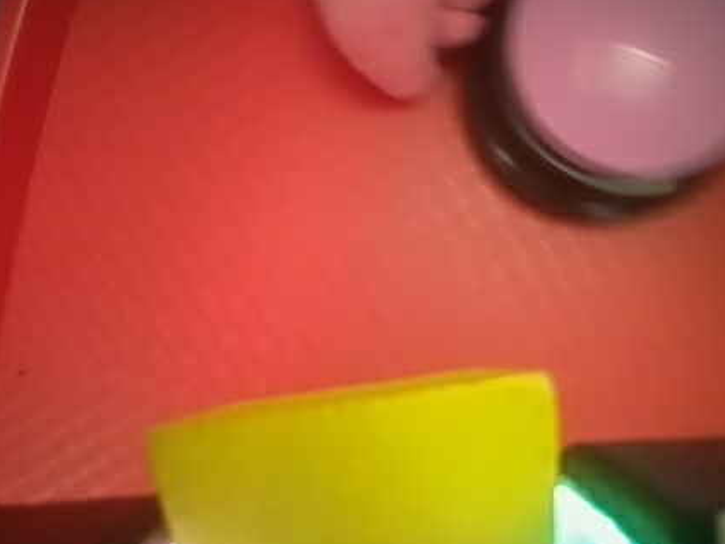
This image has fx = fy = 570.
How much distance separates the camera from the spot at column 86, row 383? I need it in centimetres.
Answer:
18 cm
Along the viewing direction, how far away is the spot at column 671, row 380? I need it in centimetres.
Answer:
17 cm
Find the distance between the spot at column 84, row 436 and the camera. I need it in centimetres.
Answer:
18 cm
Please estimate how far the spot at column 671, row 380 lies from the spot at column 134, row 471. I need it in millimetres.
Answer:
177 mm
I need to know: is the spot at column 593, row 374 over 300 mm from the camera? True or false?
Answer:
false
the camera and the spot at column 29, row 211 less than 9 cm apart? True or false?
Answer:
false
